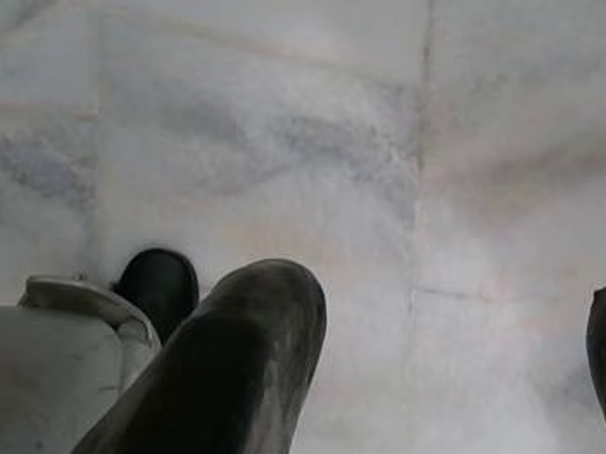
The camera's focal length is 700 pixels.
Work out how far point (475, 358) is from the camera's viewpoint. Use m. Close to 0.649m.
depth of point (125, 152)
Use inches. It's roughly 25.1in from the lens.
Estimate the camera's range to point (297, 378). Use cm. The depth is 8.3cm.
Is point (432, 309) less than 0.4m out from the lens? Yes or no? no
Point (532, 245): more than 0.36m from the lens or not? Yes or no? yes
